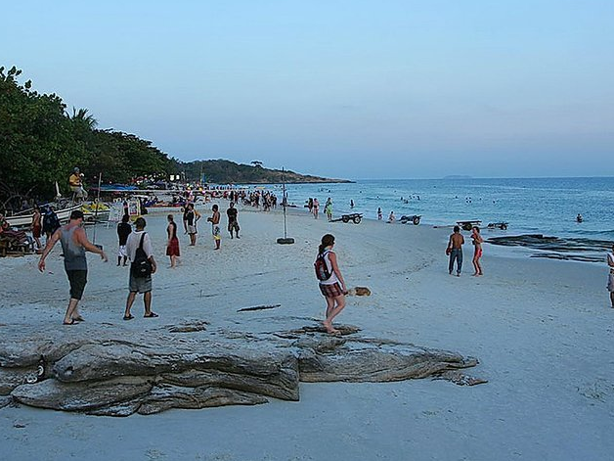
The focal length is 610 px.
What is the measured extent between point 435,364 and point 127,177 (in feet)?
196

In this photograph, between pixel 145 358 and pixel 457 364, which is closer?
pixel 145 358

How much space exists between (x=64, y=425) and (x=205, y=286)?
27.4ft

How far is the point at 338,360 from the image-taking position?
7.03 m

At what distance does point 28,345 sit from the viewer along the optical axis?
614 centimetres

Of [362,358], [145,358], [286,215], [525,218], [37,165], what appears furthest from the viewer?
[525,218]

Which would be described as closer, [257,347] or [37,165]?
[257,347]

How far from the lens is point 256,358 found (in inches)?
243

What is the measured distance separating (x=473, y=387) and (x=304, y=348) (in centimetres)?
198

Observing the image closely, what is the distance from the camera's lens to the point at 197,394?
5.91m

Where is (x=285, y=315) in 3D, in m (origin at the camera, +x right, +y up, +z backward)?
(-0.34, -1.39, -9.98)

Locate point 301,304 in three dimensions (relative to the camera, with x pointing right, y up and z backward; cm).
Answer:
(-10, -139, -1144)

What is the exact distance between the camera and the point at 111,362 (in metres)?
5.73

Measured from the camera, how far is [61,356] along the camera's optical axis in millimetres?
5994

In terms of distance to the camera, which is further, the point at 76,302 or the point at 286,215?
the point at 286,215

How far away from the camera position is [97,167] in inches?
2171

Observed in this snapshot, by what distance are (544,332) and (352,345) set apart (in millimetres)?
4224

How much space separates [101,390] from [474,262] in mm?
13635

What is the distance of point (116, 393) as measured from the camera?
5.69m

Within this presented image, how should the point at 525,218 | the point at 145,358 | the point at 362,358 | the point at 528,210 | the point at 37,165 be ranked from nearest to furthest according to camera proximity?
the point at 145,358 → the point at 362,358 → the point at 37,165 → the point at 525,218 → the point at 528,210

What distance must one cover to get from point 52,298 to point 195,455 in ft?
25.5

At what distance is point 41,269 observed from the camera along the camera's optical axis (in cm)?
898

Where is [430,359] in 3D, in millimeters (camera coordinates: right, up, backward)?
(1484, -1550, -7376)
